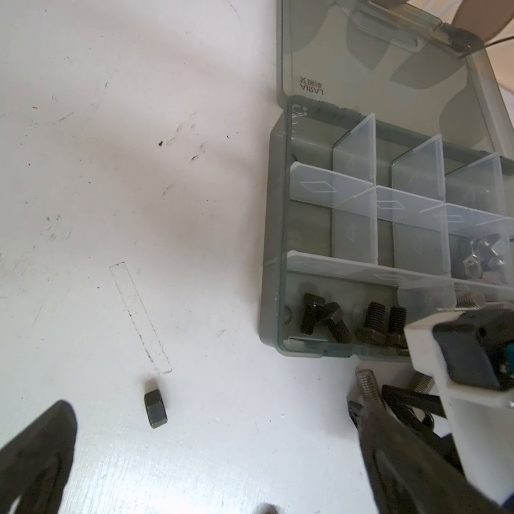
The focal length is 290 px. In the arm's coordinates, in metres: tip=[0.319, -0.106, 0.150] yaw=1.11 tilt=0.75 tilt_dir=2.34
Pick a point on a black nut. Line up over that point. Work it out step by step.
Black nut: pixel (156, 407)
Going straight down, the gripper lands at: (165, 367)
Gap right in the image ≈ -0.008 m
Gap up in the image ≈ -0.023 m
Image right, in the arm's axes = (cos(yaw), sin(yaw)) = (cos(1.11), sin(1.11)) = (0.445, 0.896)
Image up, in the arm's axes = (-sin(yaw), cos(yaw)) = (-0.896, 0.445)
Move = gap right · image right + gap up · image up = -0.008 · (0.445, 0.896) + (-0.023) · (-0.896, 0.445) = (0.017, -0.017) m
New position = tip + move = (0.319, -0.106) + (0.017, -0.017) = (0.336, -0.123) m
Length of the move = √(0.017² + (-0.017)²) = 0.024 m
Lined up already (within 0.02 m)? 0.024 ≥ 0.02, so no
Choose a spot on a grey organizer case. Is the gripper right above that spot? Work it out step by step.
Grey organizer case: pixel (269, 267)
Going straight down, the gripper lands at: (165, 367)
Gap right in the image ≈ 0.079 m
Gap up in the image ≈ 0.074 m
Image right, in the arm's axes = (cos(yaw), sin(yaw)) = (cos(1.11), sin(1.11)) = (0.445, 0.896)
Image up, in the arm's axes = (-sin(yaw), cos(yaw)) = (-0.896, 0.445)
Move = gap right · image right + gap up · image up = 0.079 · (0.445, 0.896) + 0.074 · (-0.896, 0.445) = (-0.031, 0.104) m
New position = tip + move = (0.319, -0.106) + (-0.031, 0.104) = (0.288, -0.002) m
Length of the move = √((-0.031)² + 0.104²) = 0.109 m
Lined up (within 0.02 m)? 0.109 ≥ 0.02, so no
